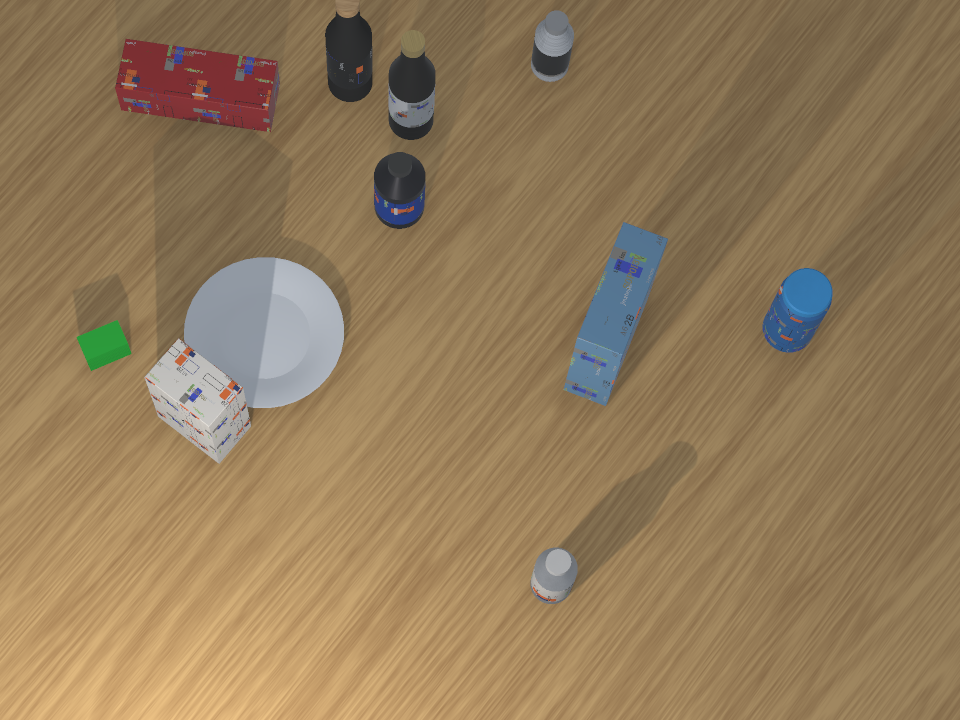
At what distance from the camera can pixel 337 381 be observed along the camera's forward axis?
2747 mm

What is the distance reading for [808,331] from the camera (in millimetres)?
2704

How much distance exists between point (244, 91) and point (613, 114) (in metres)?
0.494

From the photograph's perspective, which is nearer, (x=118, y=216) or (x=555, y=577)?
(x=555, y=577)

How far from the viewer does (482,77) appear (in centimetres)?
289.0

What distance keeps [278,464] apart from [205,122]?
481 millimetres

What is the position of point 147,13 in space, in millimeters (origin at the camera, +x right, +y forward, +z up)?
(-449, 2899, 468)

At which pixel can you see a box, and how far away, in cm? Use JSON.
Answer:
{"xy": [198, 400], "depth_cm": 255.8}

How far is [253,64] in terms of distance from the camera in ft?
9.202

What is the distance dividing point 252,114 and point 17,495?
0.578 m

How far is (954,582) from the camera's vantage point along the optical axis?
2699mm

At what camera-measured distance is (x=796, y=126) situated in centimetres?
288.6

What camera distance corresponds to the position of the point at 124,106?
283.8cm

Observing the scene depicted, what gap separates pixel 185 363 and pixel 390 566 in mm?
364

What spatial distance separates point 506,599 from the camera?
2668 mm

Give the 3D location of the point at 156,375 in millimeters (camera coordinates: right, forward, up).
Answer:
(-387, 2566, -19)
